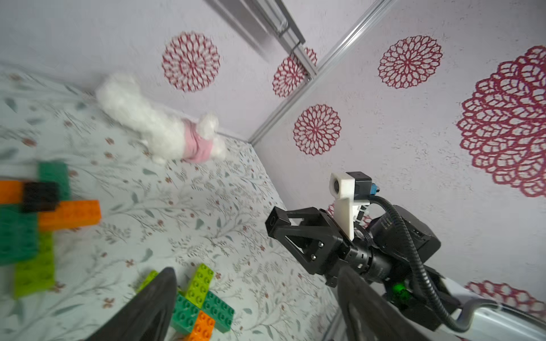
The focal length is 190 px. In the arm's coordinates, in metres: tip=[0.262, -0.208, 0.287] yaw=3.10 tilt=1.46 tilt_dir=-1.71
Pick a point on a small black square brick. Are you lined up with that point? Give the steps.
Small black square brick: pixel (40, 193)
Going straight down, the gripper lands: below the image
Offset right in the image ≈ -0.158 m
Offset up in the image ≈ 0.133 m
Image right, in the arm's axes = (cos(yaw), sin(yaw)) = (cos(3.10), sin(3.10)) = (-0.999, 0.042)
Image up, in the arm's axes = (-sin(yaw), cos(yaw)) = (-0.042, -0.999)
Move = offset right · image right + offset up · image up = -0.158 · (-0.999, 0.042) + 0.133 · (-0.042, -0.999) = (0.152, -0.140) m
New position = tip + move = (0.262, -0.208) + (0.152, -0.140) = (0.414, -0.348) m
Length of the move = √(0.152² + (-0.140)²) = 0.207 m
Lined up (within 0.02 m)? 0.207 ≥ 0.02, so no
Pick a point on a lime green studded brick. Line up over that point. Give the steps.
Lime green studded brick: pixel (196, 294)
Going straight down, the gripper lands: below the image
Offset right in the image ≈ 0.093 m
Offset up in the image ≈ 0.100 m
Image right, in the arm's axes = (cos(yaw), sin(yaw)) = (cos(3.10), sin(3.10)) = (-0.999, 0.042)
Image up, in the arm's axes = (-sin(yaw), cos(yaw)) = (-0.042, -0.999)
Move = offset right · image right + offset up · image up = 0.093 · (-0.999, 0.042) + 0.100 · (-0.042, -0.999) = (-0.097, -0.096) m
New position = tip + move = (0.262, -0.208) + (-0.097, -0.096) = (0.165, -0.304) m
Length of the move = √((-0.097)² + (-0.096)²) = 0.136 m
Already lined up (within 0.02 m)? 0.136 ≥ 0.02, so no
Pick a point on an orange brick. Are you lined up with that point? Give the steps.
Orange brick: pixel (72, 214)
Going straight down, the gripper lands: below the image
Offset right in the image ≈ -0.119 m
Offset up in the image ≈ 0.136 m
Image right, in the arm's axes = (cos(yaw), sin(yaw)) = (cos(3.10), sin(3.10)) = (-0.999, 0.042)
Image up, in the arm's axes = (-sin(yaw), cos(yaw)) = (-0.042, -0.999)
Move = offset right · image right + offset up · image up = -0.119 · (-0.999, 0.042) + 0.136 · (-0.042, -0.999) = (0.113, -0.141) m
New position = tip + move = (0.262, -0.208) + (0.113, -0.141) = (0.375, -0.349) m
Length of the move = √(0.113² + (-0.141)²) = 0.181 m
Lined up (within 0.02 m)? 0.181 ≥ 0.02, so no
